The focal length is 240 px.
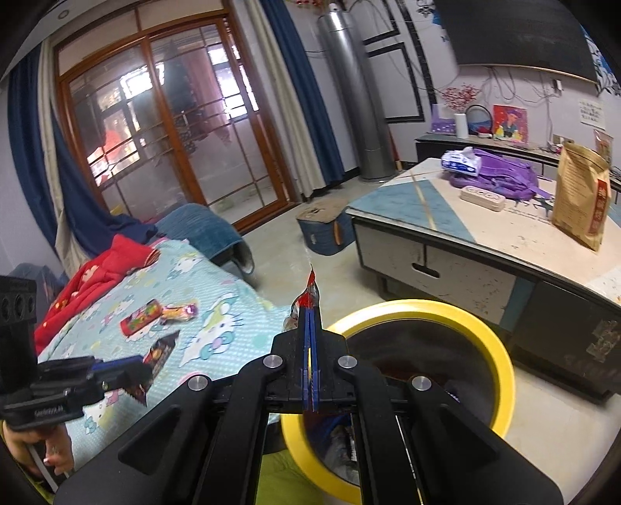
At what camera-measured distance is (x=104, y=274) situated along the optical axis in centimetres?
53.6

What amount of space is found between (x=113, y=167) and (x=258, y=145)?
1348 millimetres

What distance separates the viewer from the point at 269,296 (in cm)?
126.9

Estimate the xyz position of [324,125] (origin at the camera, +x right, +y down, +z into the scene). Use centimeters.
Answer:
(14.5, -117.9, 194.5)

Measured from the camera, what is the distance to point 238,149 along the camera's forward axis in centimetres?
195.7

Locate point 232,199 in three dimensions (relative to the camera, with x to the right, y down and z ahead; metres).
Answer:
(-0.702, -0.510, 2.087)

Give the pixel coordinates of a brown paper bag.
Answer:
[580,198]

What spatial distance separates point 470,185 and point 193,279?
865 millimetres

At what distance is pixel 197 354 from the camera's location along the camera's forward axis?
0.258 m

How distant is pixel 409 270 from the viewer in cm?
75.4

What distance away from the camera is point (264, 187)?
7.353 ft

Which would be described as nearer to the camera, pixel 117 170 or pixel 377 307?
pixel 377 307

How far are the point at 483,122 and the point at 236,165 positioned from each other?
2.172 metres

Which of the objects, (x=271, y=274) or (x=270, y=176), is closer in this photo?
(x=271, y=274)

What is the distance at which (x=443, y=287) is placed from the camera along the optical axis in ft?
2.160

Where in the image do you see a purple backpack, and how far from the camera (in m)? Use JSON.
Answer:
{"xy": [501, 175], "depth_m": 0.622}

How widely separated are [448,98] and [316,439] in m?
2.154

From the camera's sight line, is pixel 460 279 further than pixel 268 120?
No

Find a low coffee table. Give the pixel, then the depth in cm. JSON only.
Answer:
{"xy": [485, 233], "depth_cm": 49.7}

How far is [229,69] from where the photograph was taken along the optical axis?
5.288ft

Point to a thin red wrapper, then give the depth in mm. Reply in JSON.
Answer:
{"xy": [309, 293], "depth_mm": 136}
